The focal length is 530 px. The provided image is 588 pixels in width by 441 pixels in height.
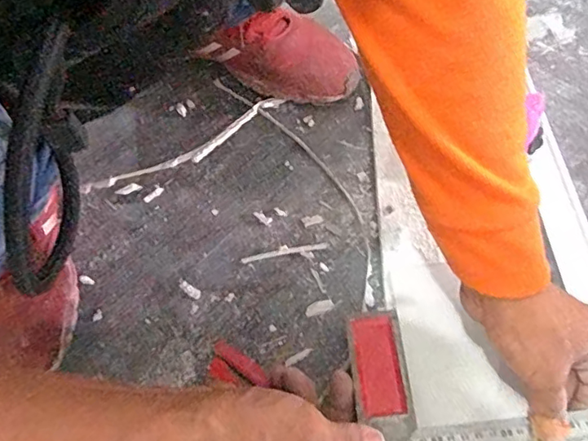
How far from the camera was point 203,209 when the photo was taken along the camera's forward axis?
1.692 feet

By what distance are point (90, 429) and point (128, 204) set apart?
260 mm

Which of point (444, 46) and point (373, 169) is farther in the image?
point (373, 169)

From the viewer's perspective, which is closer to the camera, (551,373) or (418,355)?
(551,373)

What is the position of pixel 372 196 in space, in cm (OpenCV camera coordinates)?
(7.6, -2.4, 50.3)

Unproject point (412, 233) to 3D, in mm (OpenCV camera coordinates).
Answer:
(107, 11, 473)

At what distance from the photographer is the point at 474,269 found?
32.4cm

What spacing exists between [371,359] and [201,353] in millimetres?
143

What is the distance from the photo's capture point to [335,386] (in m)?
0.403

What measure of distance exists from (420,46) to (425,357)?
9.76 inches

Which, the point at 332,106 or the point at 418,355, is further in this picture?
the point at 332,106

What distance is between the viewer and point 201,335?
1.494 ft

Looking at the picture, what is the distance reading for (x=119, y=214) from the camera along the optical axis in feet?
1.701

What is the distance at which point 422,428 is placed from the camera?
38.5cm

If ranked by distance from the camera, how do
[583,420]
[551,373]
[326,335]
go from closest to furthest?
[551,373], [583,420], [326,335]

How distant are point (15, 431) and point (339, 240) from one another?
289mm

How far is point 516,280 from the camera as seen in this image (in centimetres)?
31.5

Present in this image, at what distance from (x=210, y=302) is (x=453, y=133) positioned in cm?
27.6

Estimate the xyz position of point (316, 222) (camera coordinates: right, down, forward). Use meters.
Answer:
(0.022, 0.002, 0.496)

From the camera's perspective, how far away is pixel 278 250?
0.487 meters

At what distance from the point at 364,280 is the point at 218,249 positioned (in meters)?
0.138

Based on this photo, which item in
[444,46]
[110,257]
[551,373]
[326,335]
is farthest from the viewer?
[110,257]

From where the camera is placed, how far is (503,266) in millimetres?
314
